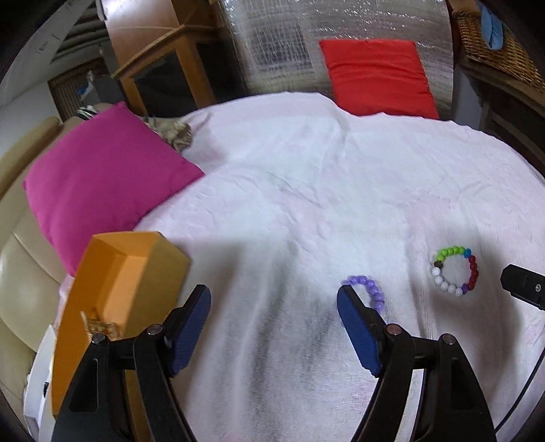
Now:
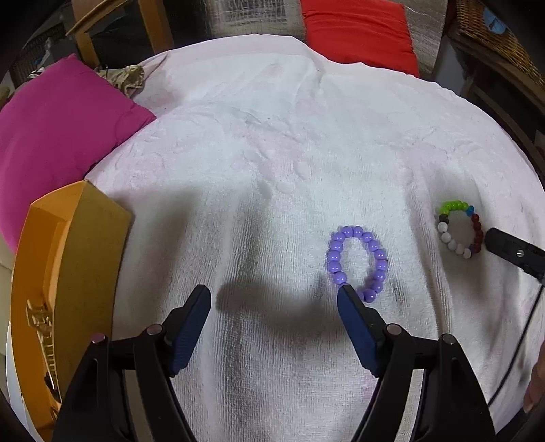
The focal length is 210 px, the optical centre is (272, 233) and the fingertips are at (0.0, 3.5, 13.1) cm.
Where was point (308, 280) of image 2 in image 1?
[320, 315]
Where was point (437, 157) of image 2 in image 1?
[439, 208]
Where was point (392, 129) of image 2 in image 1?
[402, 186]
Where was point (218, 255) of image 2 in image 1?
[256, 295]
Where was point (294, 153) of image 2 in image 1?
[317, 217]
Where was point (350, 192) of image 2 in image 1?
[359, 248]
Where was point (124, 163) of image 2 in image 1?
[179, 214]
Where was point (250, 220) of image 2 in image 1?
[281, 270]
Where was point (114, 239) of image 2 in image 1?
[176, 277]
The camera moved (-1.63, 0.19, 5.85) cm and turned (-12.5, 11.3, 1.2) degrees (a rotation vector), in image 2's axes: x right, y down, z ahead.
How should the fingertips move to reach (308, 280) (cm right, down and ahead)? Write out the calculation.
Match in image 1: (320, 315)
Lens distortion: too large to triangulate
Estimated depth ~ 13.6 cm
Right of the camera ~ 2.4 cm
Down from the camera ~ 3.2 cm
Offset = (right, down, depth) - fingertips = (2.4, 3.2, 13.6) - (0.0, 3.5, 13.1) = (2.4, -0.3, 0.5) cm
Is that point where the fingertips would close? maybe
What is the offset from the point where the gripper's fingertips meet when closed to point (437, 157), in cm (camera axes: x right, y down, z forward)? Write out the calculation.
Match in image 1: (439, 208)
Lens distortion: too large to triangulate
Estimated depth ~ 17.4 cm
Right of the camera ~ 19.1 cm
Down from the camera ~ -8.8 cm
Offset = (right, down, depth) - fingertips = (19.1, -8.8, 17.4) - (0.0, 3.5, 13.1) = (19.1, -12.3, 4.3) cm
Is that point where the fingertips would close? no
